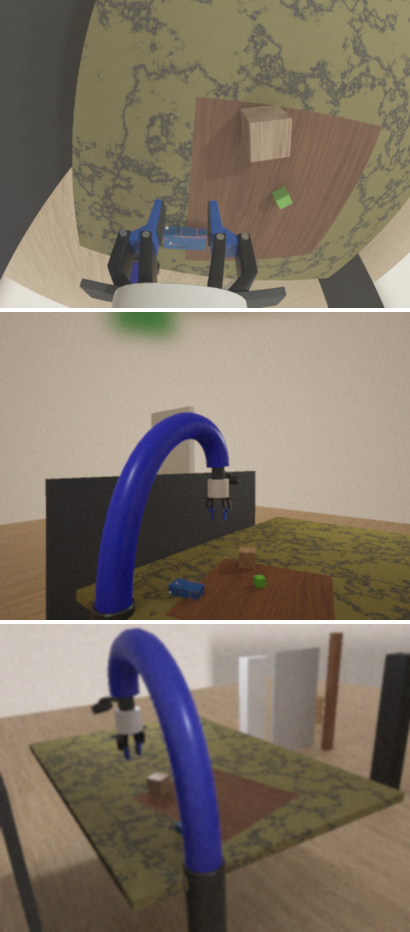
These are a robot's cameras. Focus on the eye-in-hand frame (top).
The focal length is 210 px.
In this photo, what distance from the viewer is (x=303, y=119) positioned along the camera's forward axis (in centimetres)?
27.0

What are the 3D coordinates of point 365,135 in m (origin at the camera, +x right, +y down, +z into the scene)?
(0.279, -0.032, 0.286)

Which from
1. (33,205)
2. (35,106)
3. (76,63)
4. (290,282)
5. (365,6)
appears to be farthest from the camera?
(290,282)

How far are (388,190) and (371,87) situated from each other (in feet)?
0.983

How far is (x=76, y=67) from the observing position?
1.514ft

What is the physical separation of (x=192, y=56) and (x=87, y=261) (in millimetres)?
2044

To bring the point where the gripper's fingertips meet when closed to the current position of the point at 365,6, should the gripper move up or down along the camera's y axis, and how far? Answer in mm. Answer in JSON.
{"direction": "up", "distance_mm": 250}

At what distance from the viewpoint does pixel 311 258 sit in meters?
0.481

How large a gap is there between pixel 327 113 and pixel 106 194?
378mm

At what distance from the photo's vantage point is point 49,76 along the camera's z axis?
1.144 ft

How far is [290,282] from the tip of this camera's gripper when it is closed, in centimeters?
243.1

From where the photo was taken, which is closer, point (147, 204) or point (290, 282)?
point (147, 204)

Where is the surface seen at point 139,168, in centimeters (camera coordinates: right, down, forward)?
(-9.8, 2.2, 30.3)

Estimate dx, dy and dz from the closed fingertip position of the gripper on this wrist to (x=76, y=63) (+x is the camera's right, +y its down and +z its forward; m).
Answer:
(-0.331, -0.285, 0.299)

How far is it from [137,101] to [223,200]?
0.206 m

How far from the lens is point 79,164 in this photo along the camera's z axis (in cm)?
29.6

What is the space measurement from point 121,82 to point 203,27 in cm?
12.0

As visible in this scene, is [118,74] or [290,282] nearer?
[118,74]

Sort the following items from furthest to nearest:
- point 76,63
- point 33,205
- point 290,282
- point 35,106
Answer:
point 290,282, point 76,63, point 33,205, point 35,106

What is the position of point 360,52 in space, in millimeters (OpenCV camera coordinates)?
(224, -145, 216)

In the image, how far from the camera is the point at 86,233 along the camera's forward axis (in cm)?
38.9

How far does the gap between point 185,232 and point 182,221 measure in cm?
2.1

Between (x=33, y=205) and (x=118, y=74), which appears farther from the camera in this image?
(x=33, y=205)

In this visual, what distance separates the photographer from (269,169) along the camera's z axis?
1.021 feet

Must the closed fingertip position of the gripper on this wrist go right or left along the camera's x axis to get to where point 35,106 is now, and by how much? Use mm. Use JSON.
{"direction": "left", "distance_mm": 349}

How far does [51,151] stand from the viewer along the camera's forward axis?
18.36 inches

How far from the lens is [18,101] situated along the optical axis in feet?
0.889
